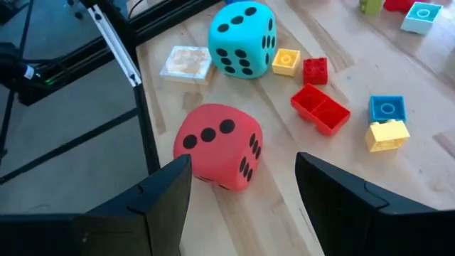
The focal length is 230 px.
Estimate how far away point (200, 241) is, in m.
0.278
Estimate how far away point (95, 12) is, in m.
0.408
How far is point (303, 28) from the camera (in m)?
0.378
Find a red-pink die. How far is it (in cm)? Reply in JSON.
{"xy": [218, 145], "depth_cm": 23.7}
